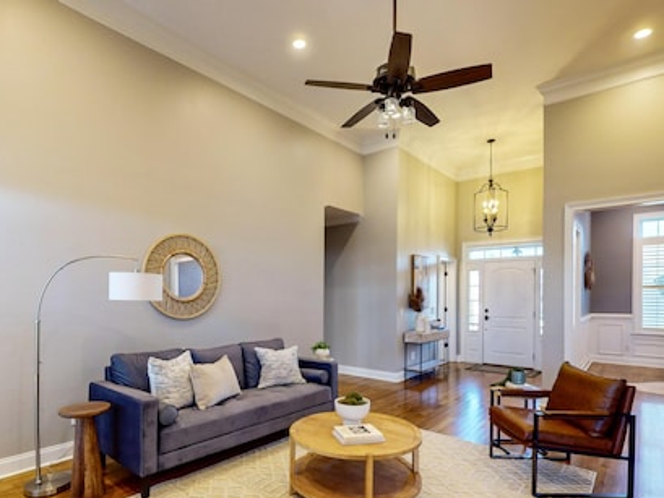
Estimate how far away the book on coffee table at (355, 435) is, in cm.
273.2
